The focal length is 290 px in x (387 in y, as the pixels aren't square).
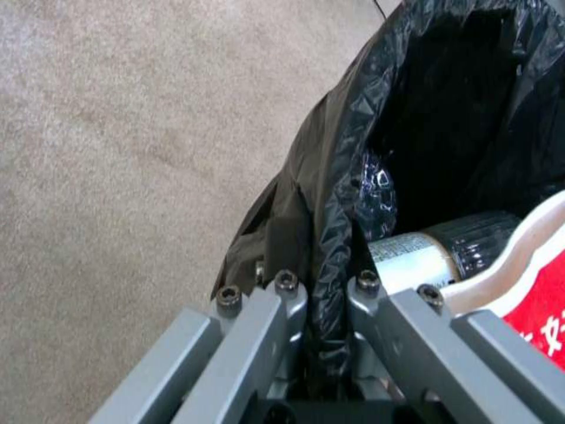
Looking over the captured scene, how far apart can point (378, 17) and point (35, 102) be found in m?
1.133

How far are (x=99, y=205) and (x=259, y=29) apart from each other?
48.9 centimetres

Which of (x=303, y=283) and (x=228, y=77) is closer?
(x=303, y=283)

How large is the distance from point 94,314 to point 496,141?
1.418ft

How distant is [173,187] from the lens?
464mm

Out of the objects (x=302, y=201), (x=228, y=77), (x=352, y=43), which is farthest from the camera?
(x=352, y=43)

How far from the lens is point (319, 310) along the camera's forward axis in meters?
0.098

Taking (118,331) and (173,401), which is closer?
(173,401)

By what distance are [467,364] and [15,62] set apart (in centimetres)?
55.3

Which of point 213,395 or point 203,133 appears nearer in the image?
point 213,395

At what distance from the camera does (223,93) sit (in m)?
0.578

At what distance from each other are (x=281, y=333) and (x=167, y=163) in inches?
17.03

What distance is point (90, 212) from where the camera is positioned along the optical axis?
38.8 cm

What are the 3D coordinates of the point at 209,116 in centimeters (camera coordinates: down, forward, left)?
(-13.3, 54.2, 13.7)

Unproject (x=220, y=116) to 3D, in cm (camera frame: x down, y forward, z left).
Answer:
(-13.6, 55.6, 11.9)

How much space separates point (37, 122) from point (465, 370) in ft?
1.656

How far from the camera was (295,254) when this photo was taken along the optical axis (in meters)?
0.108

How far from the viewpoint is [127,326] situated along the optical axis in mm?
375

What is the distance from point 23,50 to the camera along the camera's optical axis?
1.318 ft

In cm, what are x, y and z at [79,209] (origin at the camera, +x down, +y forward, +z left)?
(-0.1, 38.2, 27.1)

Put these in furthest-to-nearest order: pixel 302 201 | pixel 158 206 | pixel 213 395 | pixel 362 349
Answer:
1. pixel 158 206
2. pixel 302 201
3. pixel 362 349
4. pixel 213 395

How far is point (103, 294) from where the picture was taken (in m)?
0.370

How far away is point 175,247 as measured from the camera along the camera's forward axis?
438 mm
